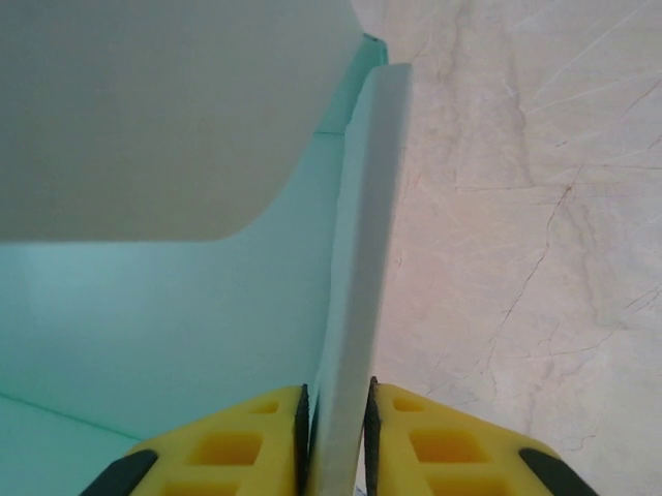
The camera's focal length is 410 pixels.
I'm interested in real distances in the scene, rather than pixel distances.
From the spot at pixel (539, 303) to the spot at pixel (536, 403) it is 0.099m.
The spot at pixel (644, 44) and the spot at pixel (398, 95) sit about 0.147m from each other.
The spot at pixel (545, 138) sits 0.192m from the camera.
From the spot at pixel (473, 22) to the spot at pixel (572, 456) it is 0.314m.
The spot at pixel (398, 95) lies at roughly 0.068m from the camera.
